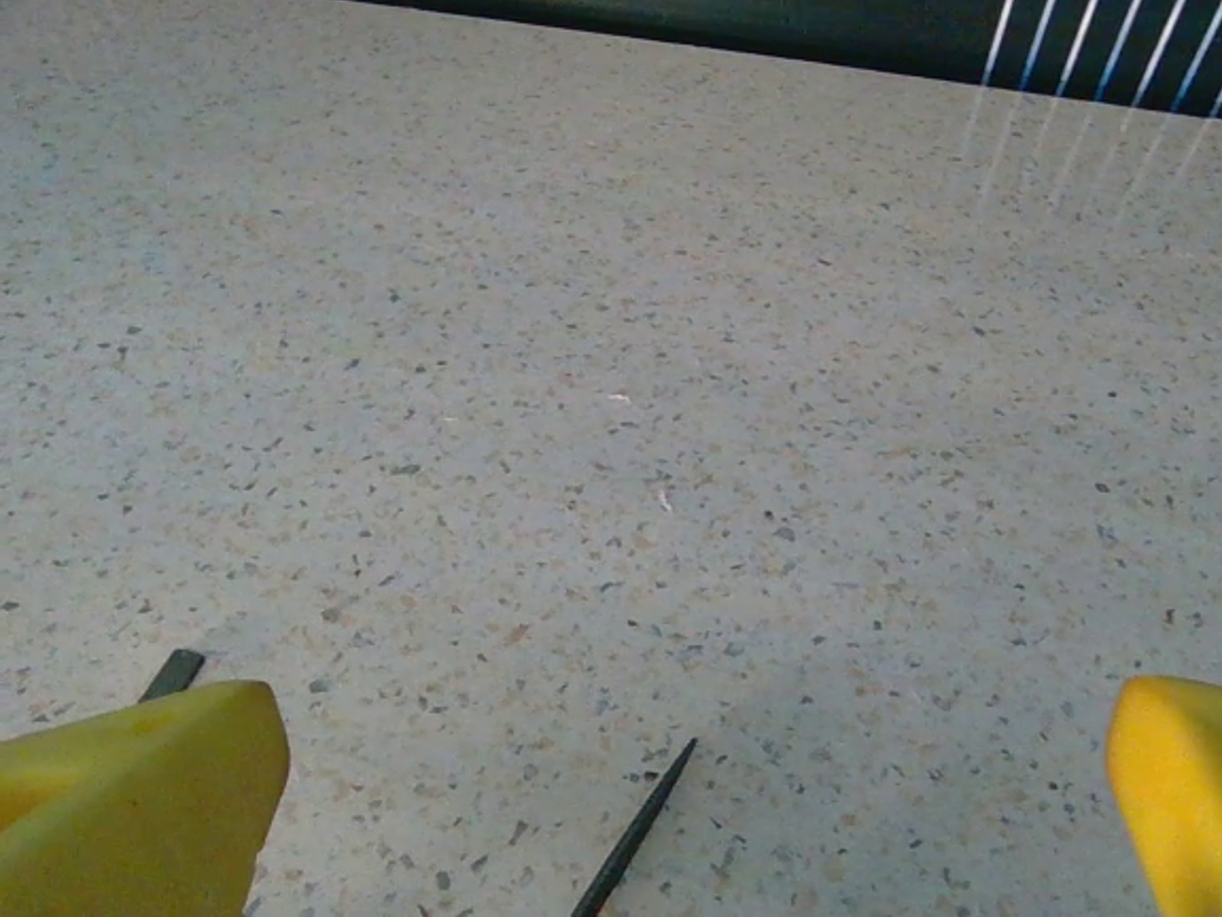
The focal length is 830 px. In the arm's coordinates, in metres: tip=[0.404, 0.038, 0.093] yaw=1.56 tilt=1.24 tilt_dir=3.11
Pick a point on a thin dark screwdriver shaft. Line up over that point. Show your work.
Thin dark screwdriver shaft: at (626, 850)
Going straight down, the gripper lands: below the picture
Error right in the picture ~ -0.008 m
Error up in the picture ~ 0.012 m
Picture right, in the arm's axes = (cos(yaw), sin(yaw)) = (cos(1.56), sin(1.56)) = (0.011, 1.000)
Picture up, in the arm's axes = (-sin(yaw), cos(yaw)) = (-1.000, 0.011)
Move = error right * picture right + error up * picture up = -0.008 * (0.011, 1.000) + 0.012 * (-1.000, 0.011) = (-0.012, -0.008) m
New position = tip + move = (0.404, 0.038) + (-0.012, -0.008) = (0.392, 0.030) m
Length of the move = sqrt((-0.012)**2 + (-0.008)**2) = 0.014 m
Lined up before the move (within 0.02 m)? 0.014 < 0.02, so yes
